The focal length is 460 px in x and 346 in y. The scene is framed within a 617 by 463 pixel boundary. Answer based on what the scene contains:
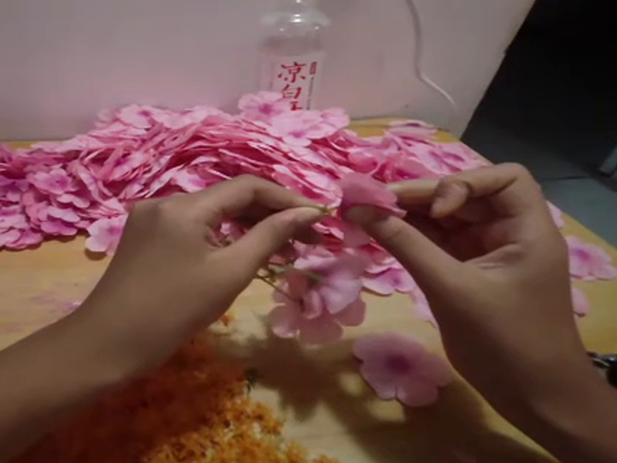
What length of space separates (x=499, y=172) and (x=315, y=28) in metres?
0.277

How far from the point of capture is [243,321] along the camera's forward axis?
0.325 meters

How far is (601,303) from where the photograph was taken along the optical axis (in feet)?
1.225

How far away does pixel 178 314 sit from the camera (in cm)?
18.1

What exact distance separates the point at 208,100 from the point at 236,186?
32.7cm

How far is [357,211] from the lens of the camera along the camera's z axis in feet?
0.720

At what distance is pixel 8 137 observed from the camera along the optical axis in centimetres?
43.9

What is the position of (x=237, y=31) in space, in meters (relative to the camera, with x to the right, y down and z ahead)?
(-0.066, -0.263, 0.421)

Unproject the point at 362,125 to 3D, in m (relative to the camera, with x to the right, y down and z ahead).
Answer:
(0.063, -0.165, 0.557)

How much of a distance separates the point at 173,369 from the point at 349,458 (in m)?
0.100

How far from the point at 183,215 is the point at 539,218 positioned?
13.8 centimetres

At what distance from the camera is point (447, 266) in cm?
20.3

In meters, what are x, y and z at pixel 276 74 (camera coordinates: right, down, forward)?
(-0.027, -0.190, 0.406)

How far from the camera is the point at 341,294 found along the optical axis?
9.21 inches

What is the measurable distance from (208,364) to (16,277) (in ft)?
0.525

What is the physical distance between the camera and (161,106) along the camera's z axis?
46.4 centimetres

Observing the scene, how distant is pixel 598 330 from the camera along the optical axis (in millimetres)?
355
